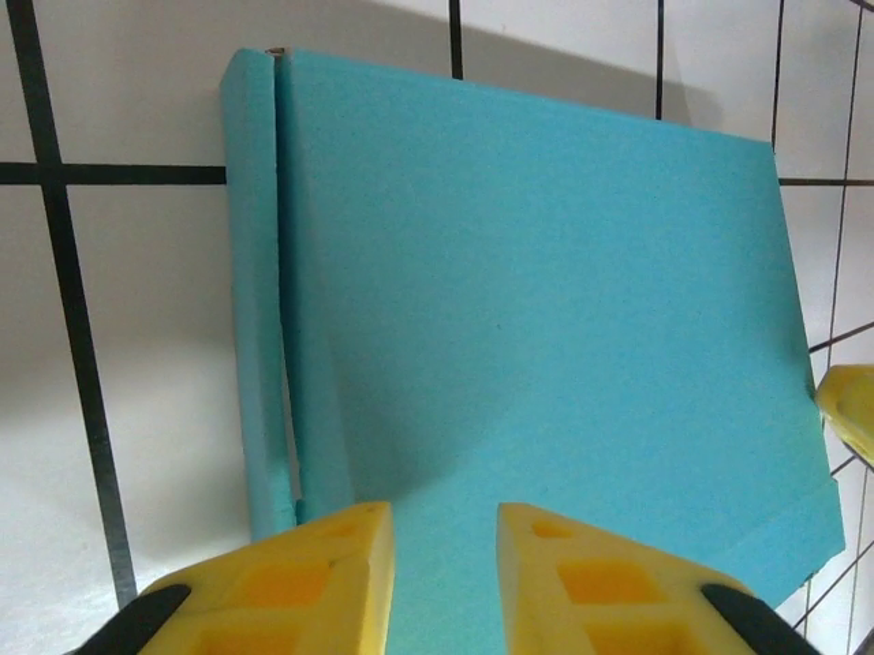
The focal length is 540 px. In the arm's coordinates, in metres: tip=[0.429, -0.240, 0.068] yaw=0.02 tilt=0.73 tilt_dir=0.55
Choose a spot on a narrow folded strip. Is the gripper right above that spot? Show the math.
Narrow folded strip: at (254, 274)
Going straight down, the gripper lands at: (415, 510)
Gap right in the image: about -0.019 m
Gap up in the image: about 0.043 m
Image right, in the arm's axes = (cos(yaw), sin(yaw)) = (cos(0.02), sin(0.02)) = (1.000, 0.020)
Image up, in the arm's axes = (-sin(yaw), cos(yaw)) = (-0.020, 1.000)
Move = gap right * image right + gap up * image up = -0.019 * (1.000, 0.020) + 0.043 * (-0.020, 1.000) = (-0.020, 0.043) m
Target = tip + move = (0.429, -0.240) + (-0.020, 0.043) = (0.409, -0.197) m
Length of the move = sqrt((-0.020)^2 + 0.043^2) = 0.047 m
Lined up (within 0.02 m)? 0.047 >= 0.02, so no
